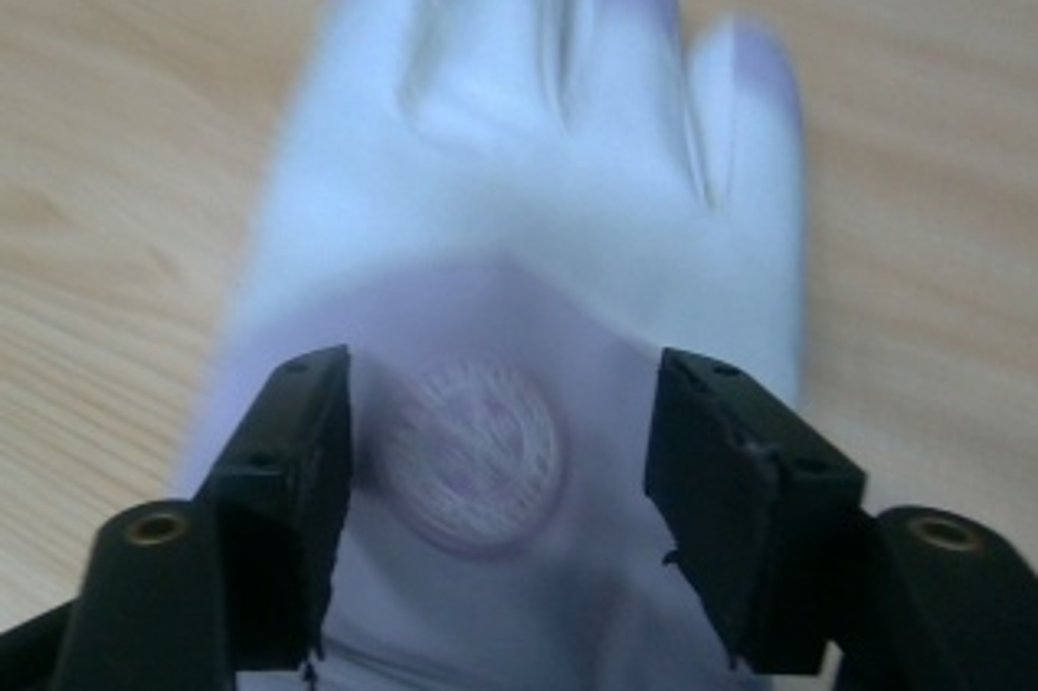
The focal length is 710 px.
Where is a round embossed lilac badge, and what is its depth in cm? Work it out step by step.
Pixel: (473, 450)
Endpoints: (469, 361), (469, 551)
Span in pixels = 551 - 361 = 190 px
Real span ≈ 2.5 cm
Depth = focal length · real span / span in pixels = 710 · 2.5 / 190 = 9.3 cm
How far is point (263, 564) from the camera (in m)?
0.070
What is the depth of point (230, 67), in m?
0.193
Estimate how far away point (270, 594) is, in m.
0.071
